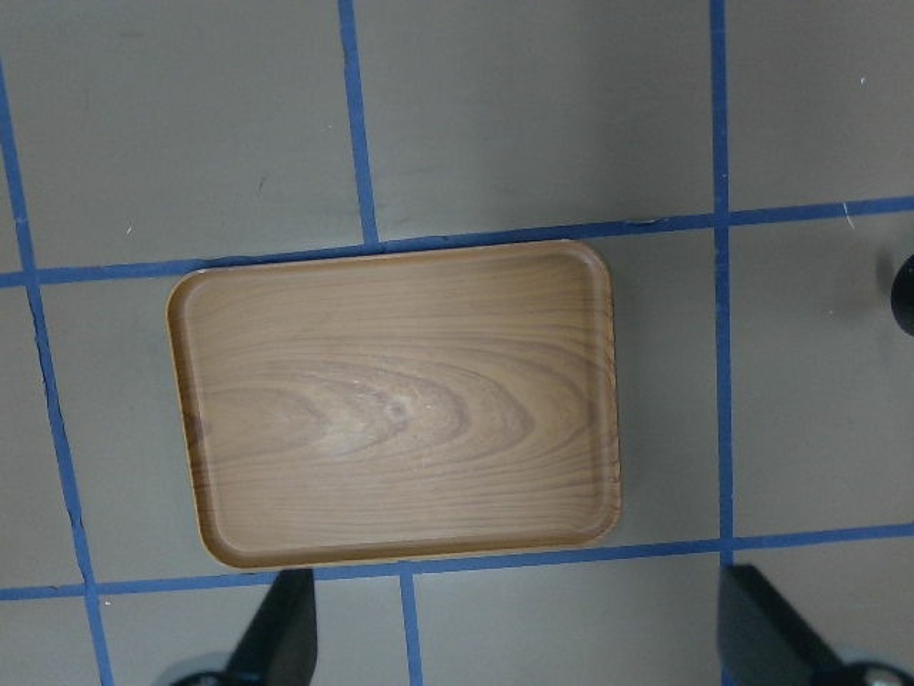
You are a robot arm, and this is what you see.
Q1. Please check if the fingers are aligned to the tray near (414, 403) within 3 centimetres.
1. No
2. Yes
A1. 1

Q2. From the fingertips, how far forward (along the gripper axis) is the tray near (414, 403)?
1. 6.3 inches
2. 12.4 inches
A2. 2

